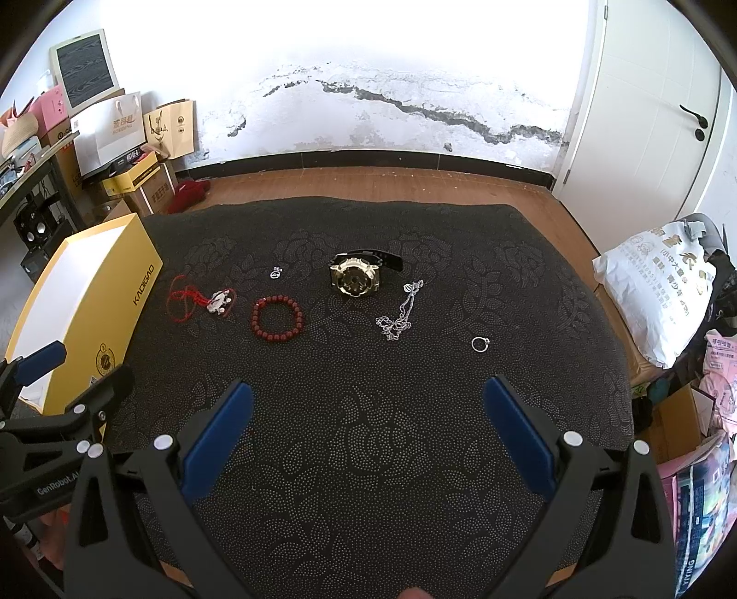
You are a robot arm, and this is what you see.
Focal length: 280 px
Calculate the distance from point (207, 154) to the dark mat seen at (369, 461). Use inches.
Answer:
about 72.3in
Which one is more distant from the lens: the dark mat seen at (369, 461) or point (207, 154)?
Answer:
point (207, 154)
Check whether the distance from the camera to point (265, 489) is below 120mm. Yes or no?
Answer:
no
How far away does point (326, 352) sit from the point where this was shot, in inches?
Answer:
about 11.4in
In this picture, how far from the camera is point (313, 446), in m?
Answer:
about 0.228m
